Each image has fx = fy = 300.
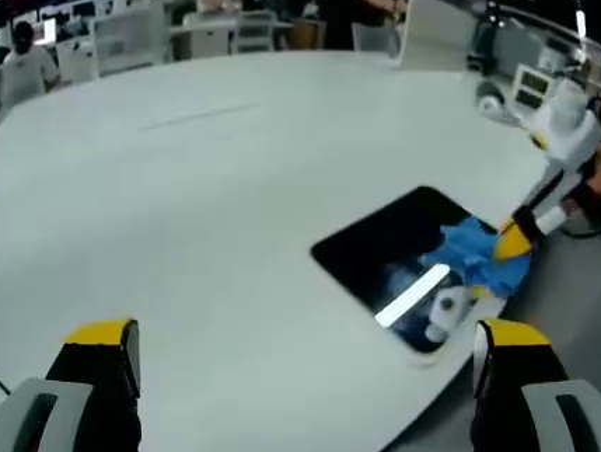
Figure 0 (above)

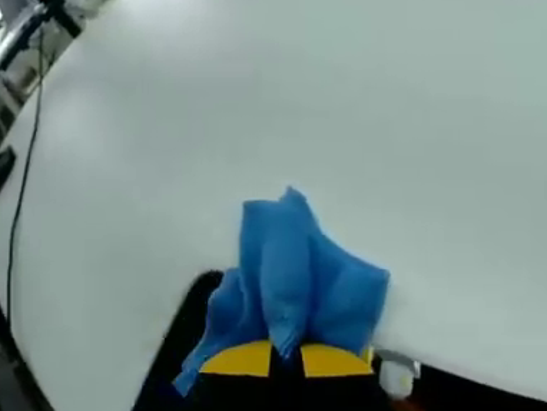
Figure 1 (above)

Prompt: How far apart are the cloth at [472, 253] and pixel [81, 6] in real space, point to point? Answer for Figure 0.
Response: 3447 millimeters

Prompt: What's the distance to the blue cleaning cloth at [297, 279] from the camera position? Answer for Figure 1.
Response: 113 millimeters

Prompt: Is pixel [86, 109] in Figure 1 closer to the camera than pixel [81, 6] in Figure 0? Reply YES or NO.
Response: YES

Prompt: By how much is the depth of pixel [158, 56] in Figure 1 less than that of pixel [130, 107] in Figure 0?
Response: 321 millimeters

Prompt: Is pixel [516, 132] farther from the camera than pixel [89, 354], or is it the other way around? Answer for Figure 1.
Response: pixel [89, 354]

